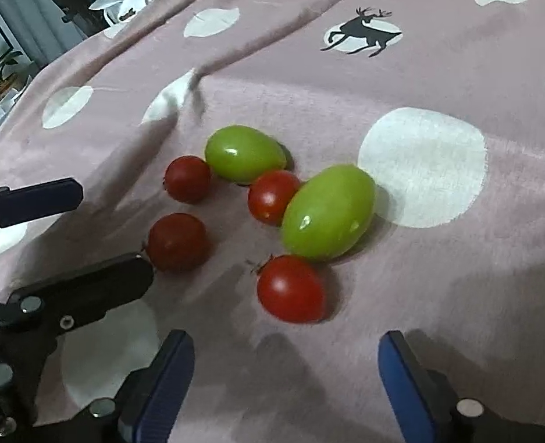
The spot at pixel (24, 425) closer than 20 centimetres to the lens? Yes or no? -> yes
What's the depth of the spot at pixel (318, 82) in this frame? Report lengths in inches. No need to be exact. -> 9 inches
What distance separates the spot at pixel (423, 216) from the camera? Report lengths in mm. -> 169 millimetres
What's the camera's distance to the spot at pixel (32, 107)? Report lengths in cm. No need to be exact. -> 37 centimetres
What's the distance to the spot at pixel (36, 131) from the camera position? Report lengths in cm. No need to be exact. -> 34 centimetres
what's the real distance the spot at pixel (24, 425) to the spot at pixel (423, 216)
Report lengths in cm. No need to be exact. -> 18 centimetres
